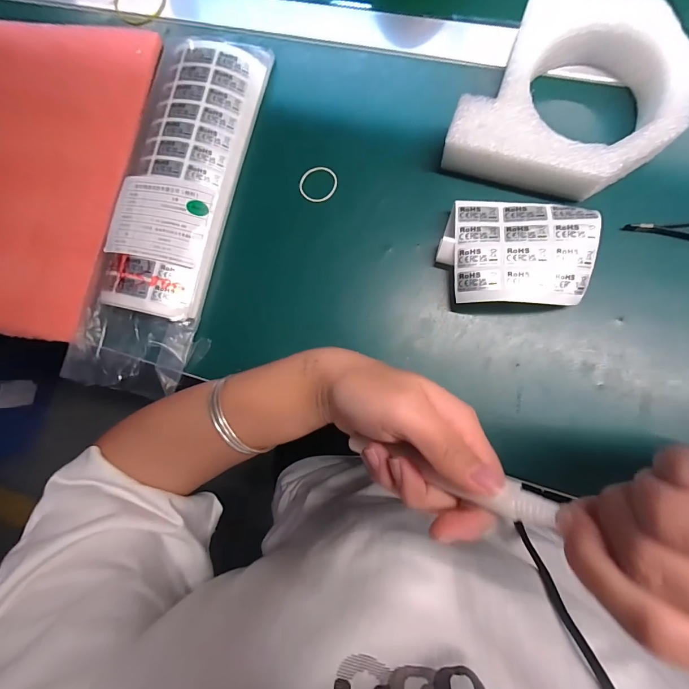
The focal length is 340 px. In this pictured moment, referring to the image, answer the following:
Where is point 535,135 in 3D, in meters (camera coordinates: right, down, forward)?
(0.147, -0.161, 0.263)

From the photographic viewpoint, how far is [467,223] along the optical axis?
0.904ft

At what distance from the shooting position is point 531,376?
0.280 metres

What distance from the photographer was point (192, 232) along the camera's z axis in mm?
310

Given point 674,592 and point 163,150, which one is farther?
point 163,150

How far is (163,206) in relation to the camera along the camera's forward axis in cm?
30.7

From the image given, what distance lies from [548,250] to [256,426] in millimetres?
248

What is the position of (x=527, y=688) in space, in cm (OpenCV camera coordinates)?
(8.8, 16.6, 16.5)

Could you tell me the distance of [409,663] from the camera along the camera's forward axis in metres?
0.175

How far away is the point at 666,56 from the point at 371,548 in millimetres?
413

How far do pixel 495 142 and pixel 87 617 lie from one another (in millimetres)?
391

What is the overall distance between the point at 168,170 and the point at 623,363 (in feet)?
1.394

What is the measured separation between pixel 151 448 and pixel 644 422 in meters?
0.371

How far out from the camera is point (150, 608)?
187 millimetres

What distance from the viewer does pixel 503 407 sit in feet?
0.922

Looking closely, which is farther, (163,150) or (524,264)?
(163,150)

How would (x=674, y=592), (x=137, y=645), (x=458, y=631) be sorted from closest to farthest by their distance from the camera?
(x=674, y=592) → (x=137, y=645) → (x=458, y=631)

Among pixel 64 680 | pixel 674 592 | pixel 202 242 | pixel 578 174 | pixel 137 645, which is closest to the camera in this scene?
pixel 674 592

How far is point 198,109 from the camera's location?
317 millimetres

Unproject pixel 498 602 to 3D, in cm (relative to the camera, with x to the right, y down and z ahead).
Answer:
(8.8, 14.7, 19.5)

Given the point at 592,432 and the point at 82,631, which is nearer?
the point at 82,631

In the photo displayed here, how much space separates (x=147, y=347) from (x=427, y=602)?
11.70 inches

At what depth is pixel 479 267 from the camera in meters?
0.267
